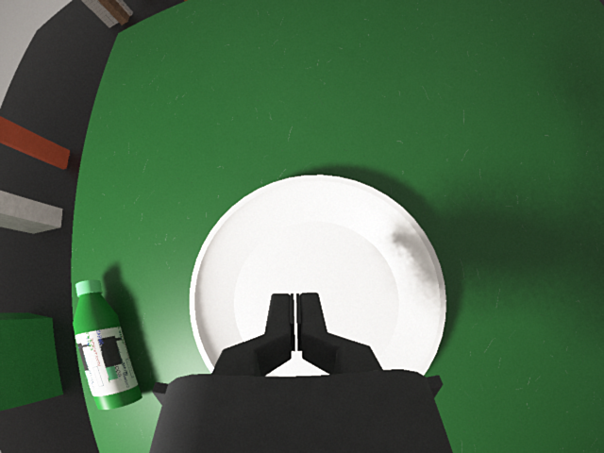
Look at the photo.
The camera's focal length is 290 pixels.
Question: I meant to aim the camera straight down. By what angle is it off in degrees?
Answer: around 14 degrees

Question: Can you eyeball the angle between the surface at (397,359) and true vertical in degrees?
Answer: around 63 degrees

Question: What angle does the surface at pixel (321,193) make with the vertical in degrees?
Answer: around 55 degrees

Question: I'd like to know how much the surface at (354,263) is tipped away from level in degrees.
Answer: around 0 degrees

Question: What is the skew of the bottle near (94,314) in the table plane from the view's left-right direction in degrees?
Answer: around 71 degrees

